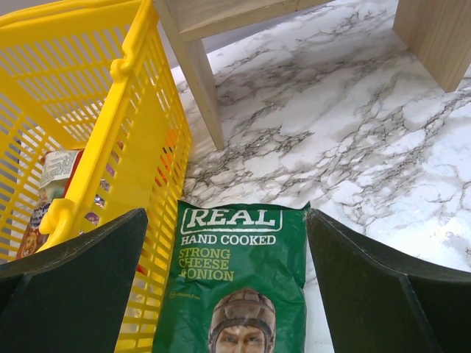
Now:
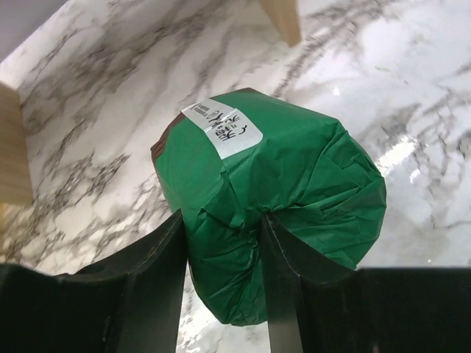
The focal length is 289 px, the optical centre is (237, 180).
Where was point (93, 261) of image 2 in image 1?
[278, 194]
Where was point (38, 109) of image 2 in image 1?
[232, 91]
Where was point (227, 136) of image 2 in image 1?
out of view
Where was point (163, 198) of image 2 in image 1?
[342, 163]
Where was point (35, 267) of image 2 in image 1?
[223, 191]
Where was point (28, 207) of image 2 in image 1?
[219, 150]
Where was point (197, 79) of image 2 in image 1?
[371, 98]
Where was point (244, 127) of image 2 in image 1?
out of view
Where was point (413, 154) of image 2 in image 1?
out of view
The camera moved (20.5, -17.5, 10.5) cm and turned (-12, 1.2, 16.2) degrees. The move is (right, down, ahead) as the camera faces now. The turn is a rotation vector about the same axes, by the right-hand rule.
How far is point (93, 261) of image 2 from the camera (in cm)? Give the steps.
Same point in image 1: (278, 194)
Lens distortion: small
With the camera's turn undone = (278, 194) rotated by (12, -1.2, -16.2) degrees = (266, 123)
Disparity in x = 266 - 93 = 173 px
Pixels from centre = 266 - 237 = 29 px
Depth = (focal length · move right - pixels from centre · move ahead) / disparity = (289 · 20.5 - 29 · 10.5) / 173 = (5924.5 - 304.5) / 173 = 5620 / 173 = 32.5 cm
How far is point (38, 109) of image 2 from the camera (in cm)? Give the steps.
Same point in image 1: (232, 91)
Lens distortion: small
With the camera's turn undone = (232, 91) rotated by (12, -1.2, -16.2) degrees = (189, 26)
Disparity in x = 189 - 38 = 151 px
Pixels from centre = 189 - 237 = -48 px
Depth = (focal length · move right - pixels from centre · move ahead) / disparity = (289 · 20.5 - (-48) · 10.5) / 151 = (5924.5 - (-504)) / 151 = 6428.5 / 151 = 42.6 cm
